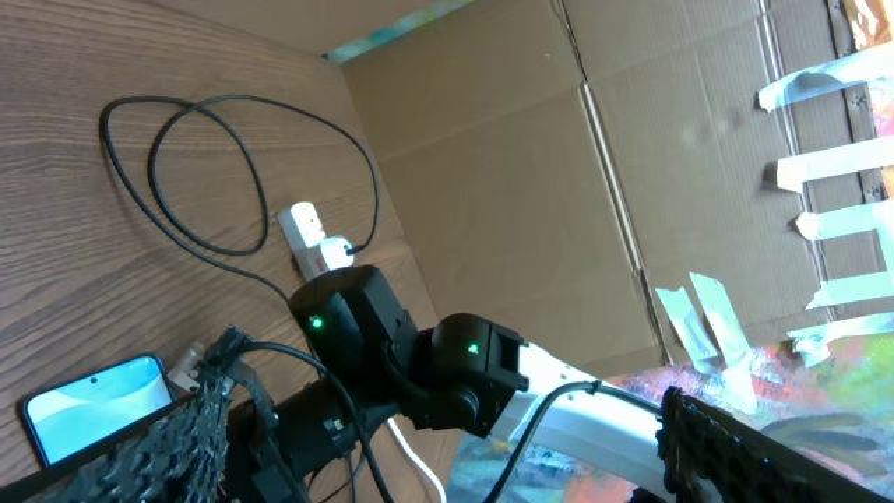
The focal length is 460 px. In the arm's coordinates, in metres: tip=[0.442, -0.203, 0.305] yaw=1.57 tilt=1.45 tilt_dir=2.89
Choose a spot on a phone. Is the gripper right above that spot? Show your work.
Phone: at (76, 412)
Spot straight below the gripper: left of the image
Offset right in the image ≈ 0.074 m
Offset up in the image ≈ 0.104 m
Image right, in the arm's axes = (cos(yaw), sin(yaw)) = (cos(1.57), sin(1.57)) = (0.001, 1.000)
Image up, in the arm's axes = (-sin(yaw), cos(yaw)) = (-1.000, 0.001)
Move = offset right · image right + offset up · image up = 0.074 · (0.001, 1.000) + 0.104 · (-1.000, 0.001) = (-0.104, 0.074) m
Target = tip + move = (0.442, -0.203) + (-0.104, 0.074) = (0.338, -0.129) m
Distance to move = √((-0.104)² + 0.074²) = 0.128 m
Lined up (within 0.02 m)? 0.128 ≥ 0.02, so no
